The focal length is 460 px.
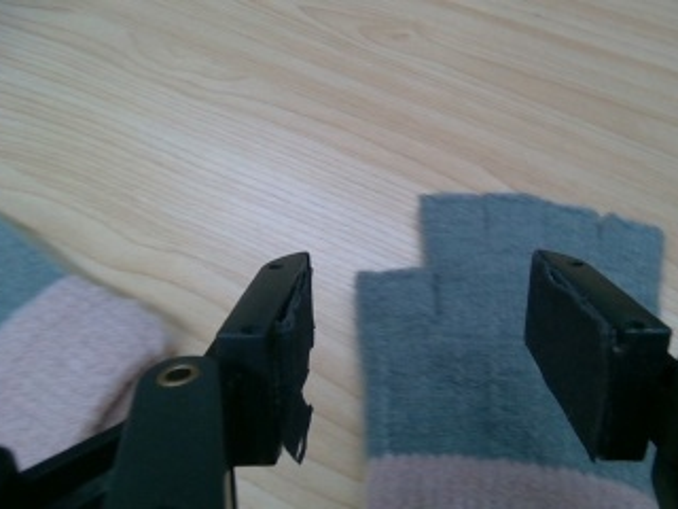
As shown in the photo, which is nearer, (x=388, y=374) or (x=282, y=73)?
(x=388, y=374)

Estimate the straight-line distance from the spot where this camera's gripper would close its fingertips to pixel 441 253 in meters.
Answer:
0.067

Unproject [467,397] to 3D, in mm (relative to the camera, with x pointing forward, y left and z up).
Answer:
(145, -42, -46)

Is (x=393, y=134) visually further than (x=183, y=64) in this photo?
No

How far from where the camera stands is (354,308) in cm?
17.4

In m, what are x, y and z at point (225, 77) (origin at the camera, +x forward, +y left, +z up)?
(0.238, 0.057, 0.090)

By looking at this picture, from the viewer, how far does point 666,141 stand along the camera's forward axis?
20.1cm

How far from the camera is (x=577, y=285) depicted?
0.263 feet

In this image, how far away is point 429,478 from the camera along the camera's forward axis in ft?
0.438

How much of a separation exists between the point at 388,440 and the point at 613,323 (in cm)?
9.2

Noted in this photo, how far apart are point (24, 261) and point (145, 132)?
0.077 meters

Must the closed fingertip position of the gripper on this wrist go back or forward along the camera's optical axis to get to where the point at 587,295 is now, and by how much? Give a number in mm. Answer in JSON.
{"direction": "back", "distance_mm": 35}

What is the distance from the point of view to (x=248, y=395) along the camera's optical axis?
0.073 metres

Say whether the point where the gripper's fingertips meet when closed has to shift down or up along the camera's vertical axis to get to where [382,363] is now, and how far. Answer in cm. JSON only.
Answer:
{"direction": "down", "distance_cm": 2.9}

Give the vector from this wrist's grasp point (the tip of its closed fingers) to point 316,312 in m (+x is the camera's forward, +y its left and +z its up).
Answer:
(0.063, 0.027, -0.013)

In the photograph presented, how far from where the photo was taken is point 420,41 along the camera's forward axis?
0.796 ft

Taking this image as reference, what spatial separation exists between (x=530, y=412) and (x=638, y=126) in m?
0.153

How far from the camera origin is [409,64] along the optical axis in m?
0.235

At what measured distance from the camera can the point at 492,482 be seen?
0.423 ft

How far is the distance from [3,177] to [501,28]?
255 mm

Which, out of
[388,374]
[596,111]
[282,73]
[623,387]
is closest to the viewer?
[623,387]

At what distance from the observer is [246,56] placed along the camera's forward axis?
0.245 meters

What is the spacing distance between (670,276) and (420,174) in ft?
0.358

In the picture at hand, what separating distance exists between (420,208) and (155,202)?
113 mm

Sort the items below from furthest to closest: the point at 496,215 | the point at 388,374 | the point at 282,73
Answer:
the point at 282,73, the point at 496,215, the point at 388,374

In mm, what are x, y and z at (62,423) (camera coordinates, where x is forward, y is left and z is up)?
(154, 87, -54)

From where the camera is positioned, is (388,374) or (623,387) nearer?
(623,387)
